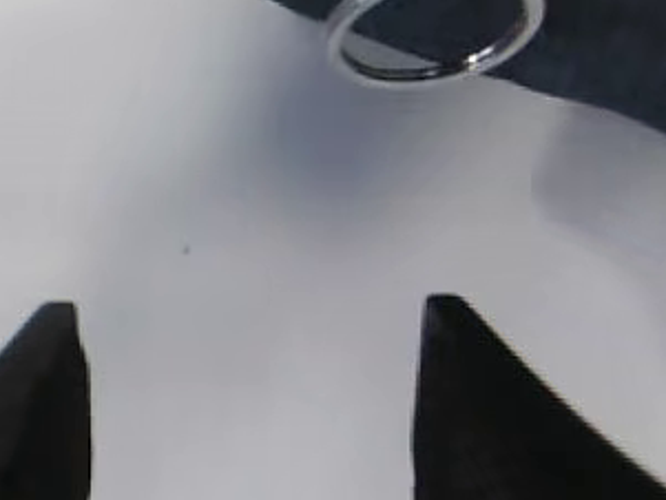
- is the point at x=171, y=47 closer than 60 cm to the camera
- Yes.
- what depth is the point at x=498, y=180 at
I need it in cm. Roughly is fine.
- Approximately 23 cm.
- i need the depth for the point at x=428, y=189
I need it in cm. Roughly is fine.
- Approximately 23 cm.
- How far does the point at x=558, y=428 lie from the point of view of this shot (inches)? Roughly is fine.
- Approximately 4 in.
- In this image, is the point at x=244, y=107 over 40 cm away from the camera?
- No.
